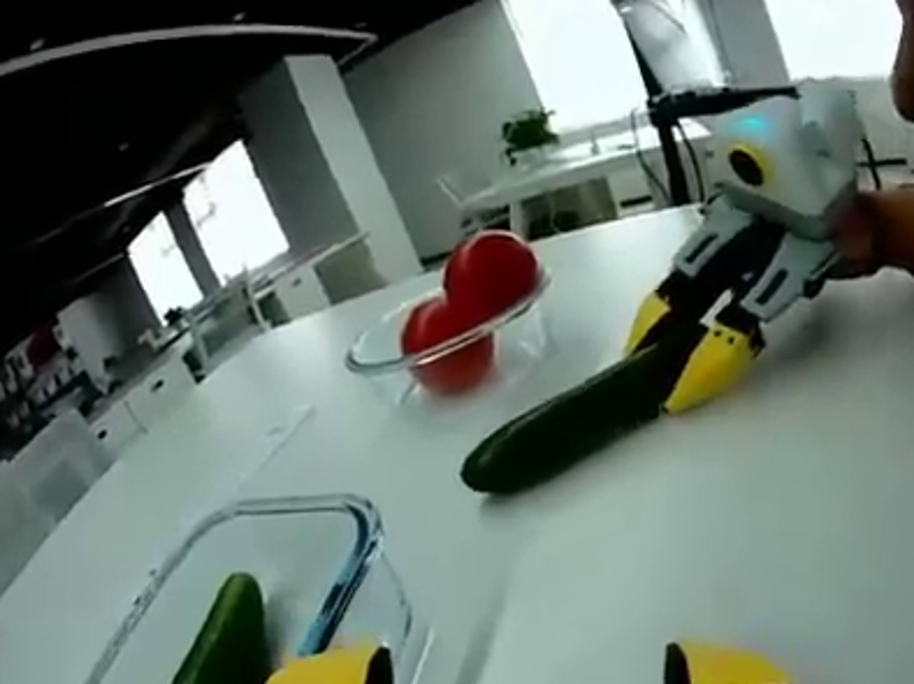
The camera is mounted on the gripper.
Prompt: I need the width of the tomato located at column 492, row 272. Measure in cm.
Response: roughly 6.6 cm

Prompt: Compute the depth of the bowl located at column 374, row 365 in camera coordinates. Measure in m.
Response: roughly 0.312 m

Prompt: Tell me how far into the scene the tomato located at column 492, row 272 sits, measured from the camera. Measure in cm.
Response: roughly 32.2 cm

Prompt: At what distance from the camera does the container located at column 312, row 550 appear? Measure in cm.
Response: roughly 27.2 cm

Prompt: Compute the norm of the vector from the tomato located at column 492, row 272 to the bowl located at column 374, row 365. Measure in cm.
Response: roughly 10.0 cm

